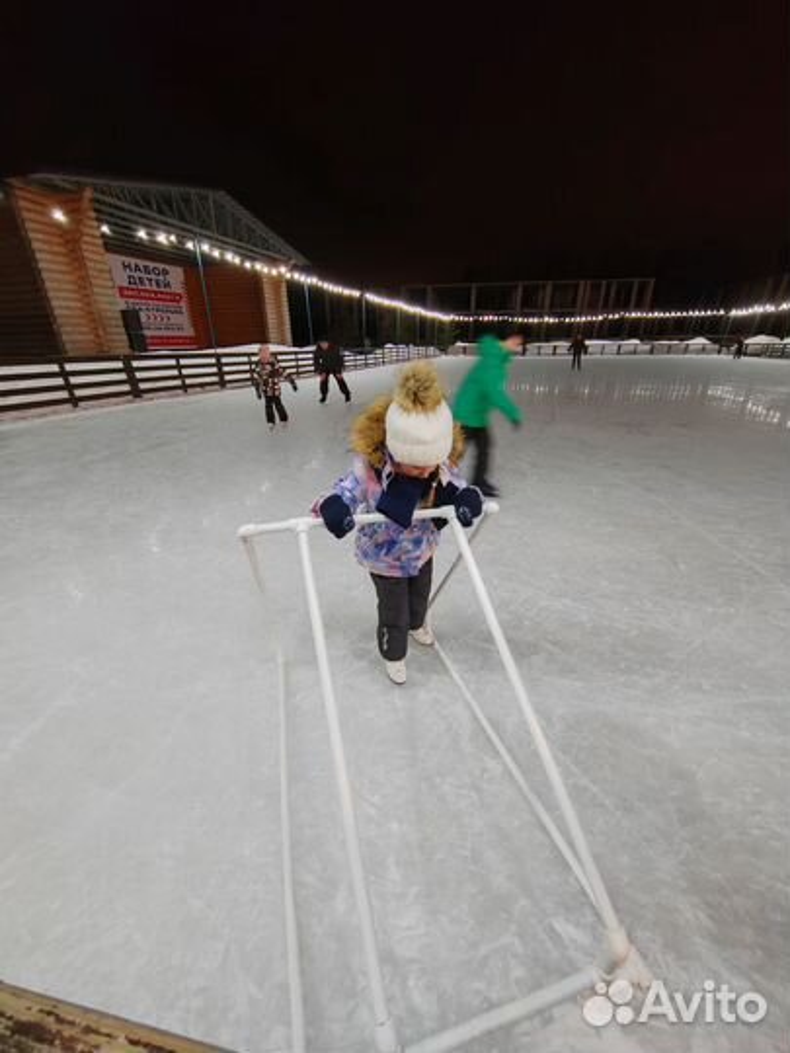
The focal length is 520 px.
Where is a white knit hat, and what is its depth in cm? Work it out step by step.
Pixel: (418, 420)
Opposite edges: (418, 363), (420, 467)
Span in the image = √((420 − 418)² + (467 − 363)²) = 104 px
Actual span ≈ 30.0 cm
Depth = focal length × actual span / span in the image = 520 × 30.0 / 104 = 150.0 cm
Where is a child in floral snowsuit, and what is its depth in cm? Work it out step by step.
Pixel: (395, 492)
Opposite edges: (391, 679), (410, 367)
Span in the image = √((410 − 391)² + (679 − 367)²) = 313 px
Actual span ≈ 99.9 cm
Depth = focal length × actual span / span in the image = 520 × 99.9 / 313 = 166.0 cm
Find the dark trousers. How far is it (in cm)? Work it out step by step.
Pixel: (400, 609)
Opposite edges: (387, 660), (428, 560)
Span in the image = √((428 − 387)² + (660 − 560)²) = 108 px
Actual span ≈ 39.6 cm
Depth = focal length × actual span / span in the image = 520 × 39.6 / 108 = 190.7 cm
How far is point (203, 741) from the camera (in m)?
1.72
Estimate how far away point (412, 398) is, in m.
1.51
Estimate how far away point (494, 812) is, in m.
1.49
